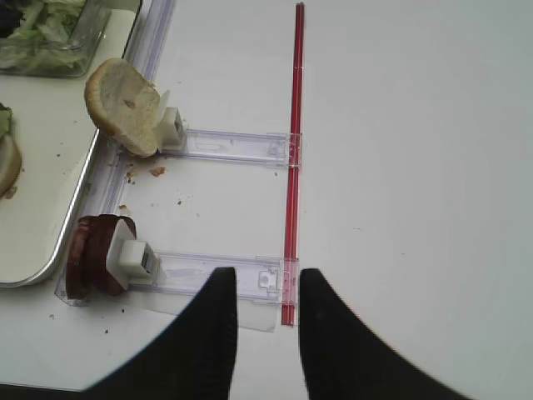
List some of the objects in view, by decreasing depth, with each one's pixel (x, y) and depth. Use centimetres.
- green lettuce: [42, 22]; 45.7 cm
- clear plastic container: [72, 57]; 42.2 cm
- metal tray: [56, 137]; 40.0 cm
- green lettuce: [5, 112]; 39.4 cm
- white bread slice: [10, 156]; 37.2 cm
- white bread slice: [120, 102]; 35.5 cm
- red rod: [288, 313]; 32.5 cm

